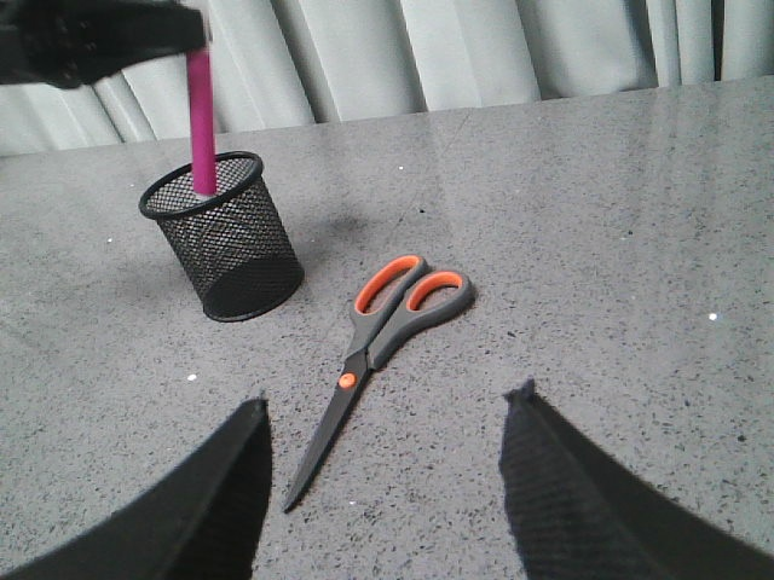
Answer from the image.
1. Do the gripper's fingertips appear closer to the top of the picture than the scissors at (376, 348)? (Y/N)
N
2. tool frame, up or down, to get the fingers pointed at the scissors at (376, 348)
down
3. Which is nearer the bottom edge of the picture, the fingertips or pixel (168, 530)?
pixel (168, 530)
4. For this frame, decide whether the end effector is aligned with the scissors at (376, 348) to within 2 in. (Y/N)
N
